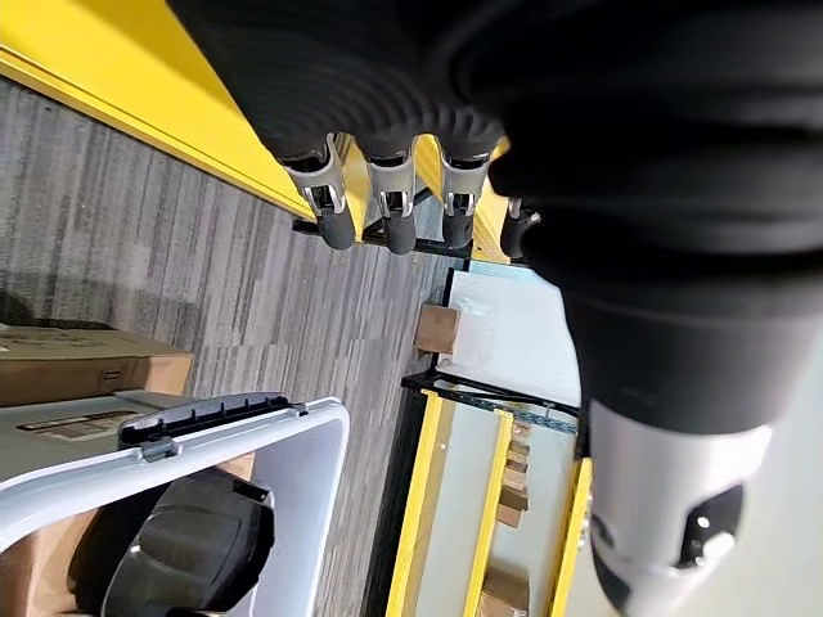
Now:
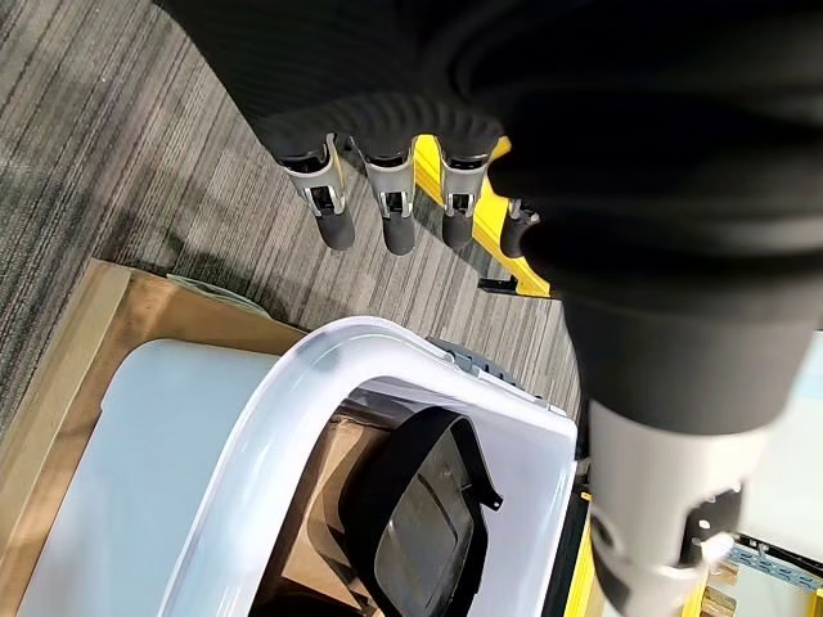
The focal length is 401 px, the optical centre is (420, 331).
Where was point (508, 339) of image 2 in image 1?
[338, 273]
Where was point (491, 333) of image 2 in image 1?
[317, 272]
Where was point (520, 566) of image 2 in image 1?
[311, 518]
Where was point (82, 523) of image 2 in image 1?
out of view
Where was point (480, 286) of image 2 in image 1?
[295, 228]
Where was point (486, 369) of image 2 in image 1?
[221, 400]
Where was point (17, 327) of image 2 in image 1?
out of view
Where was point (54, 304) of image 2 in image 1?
out of view
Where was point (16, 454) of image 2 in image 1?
out of view
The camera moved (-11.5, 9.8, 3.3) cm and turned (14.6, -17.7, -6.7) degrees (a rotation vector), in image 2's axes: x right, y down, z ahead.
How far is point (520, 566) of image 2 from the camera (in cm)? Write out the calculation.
Match in image 1: (311, 518)
Lens distortion: small
Corrected for the turn = (311, 518) rotated by (-14.6, 17.7, 6.7) degrees = (401, 640)
Parallax in x = 401 - 520 = -119 px
Pixels from centre = 401 - 420 = -19 px
Depth = (focal length * move right - pixels from centre * move ahead) / parallax = (401 * (-11.5) - (-19) * 3.3) / (-119) = (-4611.5 - (-62.7)) / (-119) = -4548.8 / (-119) = 38.2 cm
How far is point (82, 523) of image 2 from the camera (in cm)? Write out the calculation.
Match in image 1: out of view, so can't triangulate
Estimated depth: about 26.1 cm
